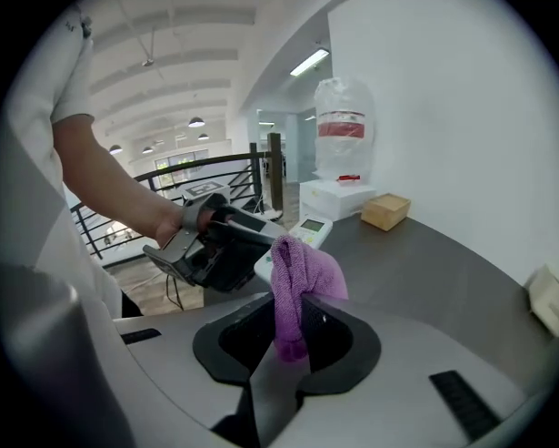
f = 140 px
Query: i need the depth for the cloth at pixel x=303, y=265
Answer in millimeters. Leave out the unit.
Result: 102
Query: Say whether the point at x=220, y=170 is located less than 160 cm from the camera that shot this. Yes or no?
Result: no
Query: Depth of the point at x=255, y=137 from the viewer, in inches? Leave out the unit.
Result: 154.4
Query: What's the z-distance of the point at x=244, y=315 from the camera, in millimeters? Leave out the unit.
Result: 69
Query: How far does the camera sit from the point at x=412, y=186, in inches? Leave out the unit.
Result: 16.8
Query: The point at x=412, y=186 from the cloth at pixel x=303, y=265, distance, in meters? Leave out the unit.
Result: 0.661
